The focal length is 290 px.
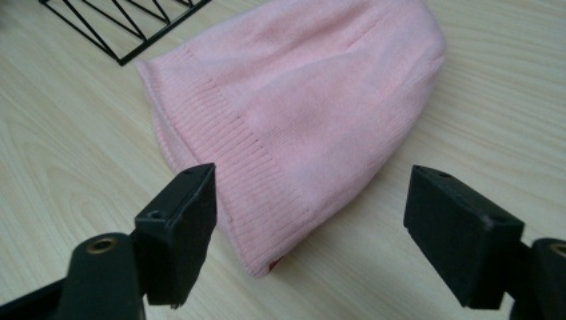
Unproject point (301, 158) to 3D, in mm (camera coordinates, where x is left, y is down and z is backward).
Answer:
(-11, -1, -178)

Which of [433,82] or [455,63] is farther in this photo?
[455,63]

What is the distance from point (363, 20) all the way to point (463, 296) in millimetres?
196

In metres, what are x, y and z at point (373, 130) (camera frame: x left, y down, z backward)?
(-0.052, -0.017, -0.165)

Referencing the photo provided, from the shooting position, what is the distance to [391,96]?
17.3cm

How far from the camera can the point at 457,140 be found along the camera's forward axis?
19.1cm

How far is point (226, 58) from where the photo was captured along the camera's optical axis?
0.723 ft

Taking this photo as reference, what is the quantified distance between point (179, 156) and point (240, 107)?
5.3 cm

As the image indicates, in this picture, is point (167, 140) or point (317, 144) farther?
point (167, 140)

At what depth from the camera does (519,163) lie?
6.99 inches

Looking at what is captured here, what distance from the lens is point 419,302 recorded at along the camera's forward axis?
0.149 m

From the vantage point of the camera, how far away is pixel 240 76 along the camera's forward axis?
214 millimetres

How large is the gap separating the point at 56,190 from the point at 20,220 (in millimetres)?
30

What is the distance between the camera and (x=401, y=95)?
17.0 cm

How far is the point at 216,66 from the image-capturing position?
21.7cm

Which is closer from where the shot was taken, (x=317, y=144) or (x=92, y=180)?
(x=317, y=144)

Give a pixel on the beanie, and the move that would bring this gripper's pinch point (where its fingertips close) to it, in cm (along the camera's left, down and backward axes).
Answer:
(307, 106), offset (-0.8, -4.2, -7.7)

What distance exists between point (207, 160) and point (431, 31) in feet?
0.552
